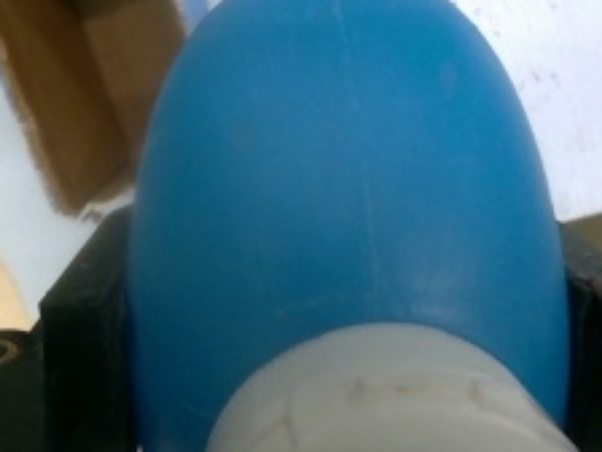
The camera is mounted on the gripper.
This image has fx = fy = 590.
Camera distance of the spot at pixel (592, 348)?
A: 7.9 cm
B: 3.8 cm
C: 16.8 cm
A: 7.9 cm

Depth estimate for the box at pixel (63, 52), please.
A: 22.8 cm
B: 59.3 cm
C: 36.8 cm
C: 36.8 cm

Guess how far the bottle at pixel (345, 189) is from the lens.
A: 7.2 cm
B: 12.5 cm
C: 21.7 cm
A: 7.2 cm

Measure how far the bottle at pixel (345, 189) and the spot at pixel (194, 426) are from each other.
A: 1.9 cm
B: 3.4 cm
B: 3.4 cm

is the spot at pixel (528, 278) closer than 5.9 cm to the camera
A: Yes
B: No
B: No

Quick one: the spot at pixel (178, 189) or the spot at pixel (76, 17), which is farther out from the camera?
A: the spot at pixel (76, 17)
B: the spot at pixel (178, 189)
A: the spot at pixel (76, 17)

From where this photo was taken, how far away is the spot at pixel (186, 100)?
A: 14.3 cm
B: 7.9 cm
B: 7.9 cm

